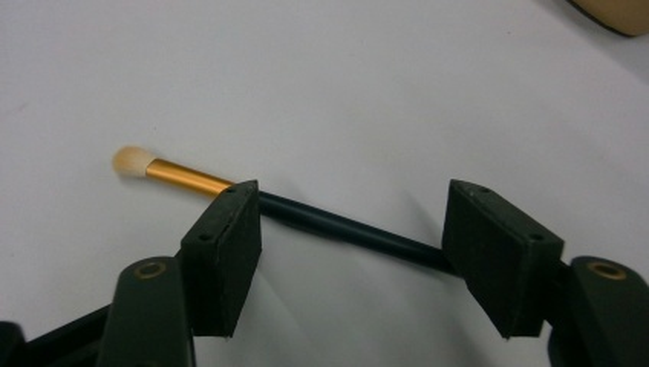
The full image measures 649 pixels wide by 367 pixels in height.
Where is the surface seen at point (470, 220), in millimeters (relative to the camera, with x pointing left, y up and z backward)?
(-36, -9, -81)

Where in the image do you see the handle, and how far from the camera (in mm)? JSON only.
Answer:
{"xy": [335, 224], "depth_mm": 107}

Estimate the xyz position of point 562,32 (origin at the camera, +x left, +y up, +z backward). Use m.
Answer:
(-0.112, 0.071, -0.155)

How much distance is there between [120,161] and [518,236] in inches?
4.79

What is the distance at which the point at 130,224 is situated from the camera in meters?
0.108

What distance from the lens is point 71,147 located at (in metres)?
0.119

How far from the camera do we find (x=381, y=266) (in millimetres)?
106

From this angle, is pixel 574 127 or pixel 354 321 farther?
pixel 574 127

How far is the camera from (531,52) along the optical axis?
149mm

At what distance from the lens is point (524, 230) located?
0.067m

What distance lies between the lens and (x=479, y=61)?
14.5 centimetres

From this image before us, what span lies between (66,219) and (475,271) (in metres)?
0.124

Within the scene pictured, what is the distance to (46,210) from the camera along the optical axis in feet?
0.357

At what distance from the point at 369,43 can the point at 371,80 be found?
0.069ft

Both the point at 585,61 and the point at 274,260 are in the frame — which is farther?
the point at 585,61

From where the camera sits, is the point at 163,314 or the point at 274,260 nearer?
the point at 163,314

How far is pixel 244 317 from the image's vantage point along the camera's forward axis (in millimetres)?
98

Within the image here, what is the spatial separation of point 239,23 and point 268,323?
4.95 inches
